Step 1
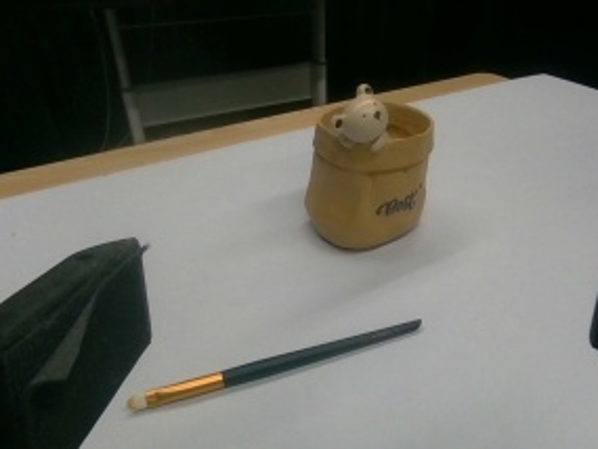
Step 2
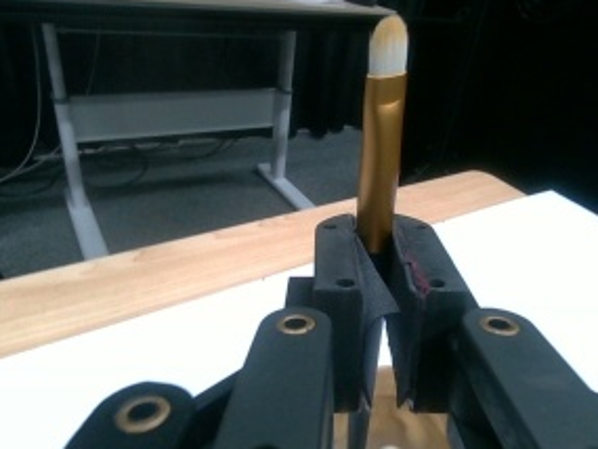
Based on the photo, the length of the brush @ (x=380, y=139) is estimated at forty-nine millimetres.
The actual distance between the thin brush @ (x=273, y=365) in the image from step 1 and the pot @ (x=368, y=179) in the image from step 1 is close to one hundred twenty-two millimetres.
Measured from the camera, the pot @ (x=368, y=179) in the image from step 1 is two hundred seventy-six millimetres away.
